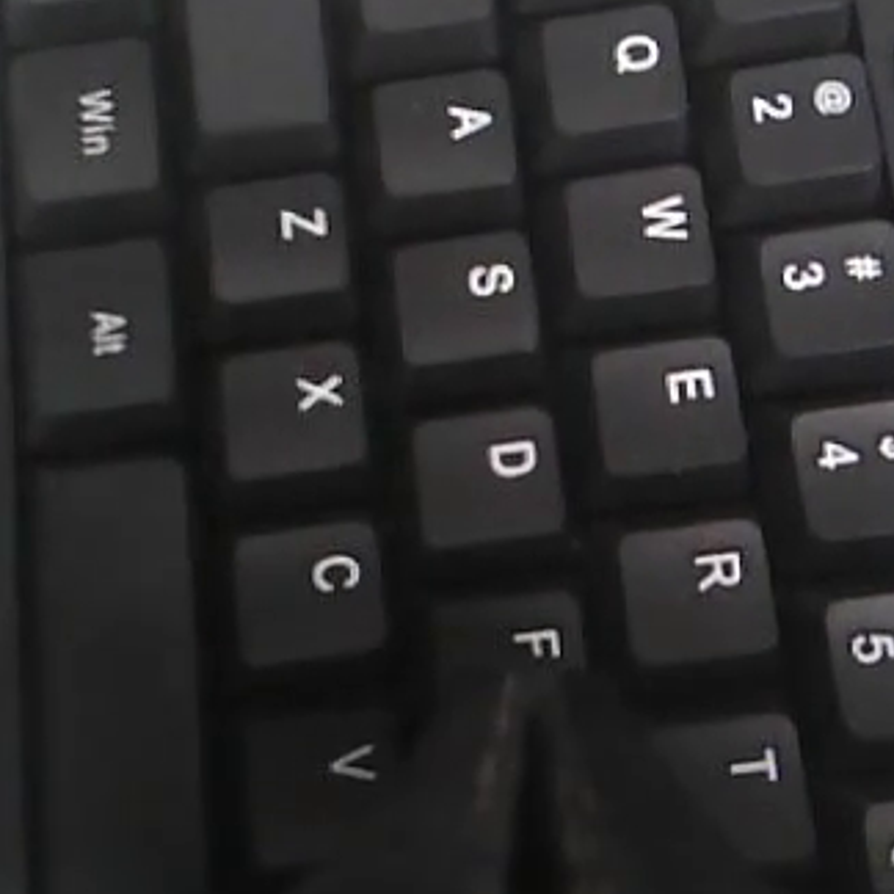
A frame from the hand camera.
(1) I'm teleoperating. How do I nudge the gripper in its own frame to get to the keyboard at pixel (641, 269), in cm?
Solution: Right by 1.2 centimeters, up by 4.2 centimeters, forward by 4.1 centimeters.
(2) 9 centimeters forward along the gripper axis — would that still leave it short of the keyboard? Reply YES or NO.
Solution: NO.
